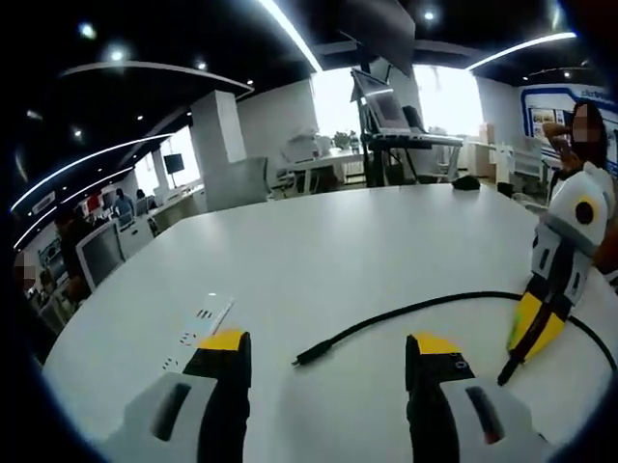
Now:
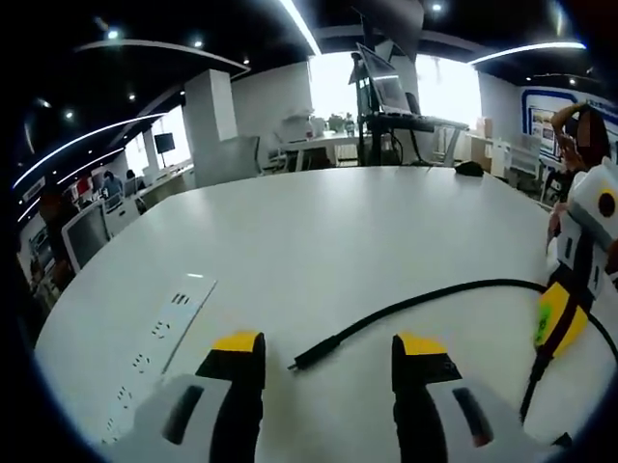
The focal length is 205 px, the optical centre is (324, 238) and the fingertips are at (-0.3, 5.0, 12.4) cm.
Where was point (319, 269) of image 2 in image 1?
[324, 287]
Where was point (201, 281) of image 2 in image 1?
[219, 299]
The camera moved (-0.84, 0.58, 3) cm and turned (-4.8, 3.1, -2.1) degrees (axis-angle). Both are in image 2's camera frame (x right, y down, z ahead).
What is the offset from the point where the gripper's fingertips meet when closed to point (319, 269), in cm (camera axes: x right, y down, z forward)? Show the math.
Same point in image 1: (324, 287)
Lens distortion: small
Without the rotation = (324, 287) rotated by (4.8, -3.1, 2.1) degrees = (312, 269)
Parallax in x = 312 - 319 = -7 px, too small to triangulate
Estimated depth: about 19.4 cm
Right of the camera = (x - centre x) * depth / focal length = (319 - 324) * 19.4 / 205 = -0.5 cm
Down from the camera = (y - centre y) * depth / focal length = (269 - 238) * 19.4 / 205 = 2.9 cm
From the fingertips = (right, down, depth) - fingertips = (-0.5, 2.9, 19.4) - (-0.3, 5.0, 12.4) = (-0.2, -2.1, 7.0) cm
Between the fingers? no
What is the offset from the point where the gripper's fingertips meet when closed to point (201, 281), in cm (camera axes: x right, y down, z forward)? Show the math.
Same point in image 1: (219, 299)
Lens distortion: too large to triangulate
Estimated depth: about 19.4 cm
Right of the camera: about -13.7 cm
Down from the camera: about 4.8 cm
From the fingertips = (right, down, depth) - fingertips = (-13.7, 4.8, 19.4) - (-0.3, 5.0, 12.4) = (-13.4, -0.2, 7.0) cm
Between the fingers? no
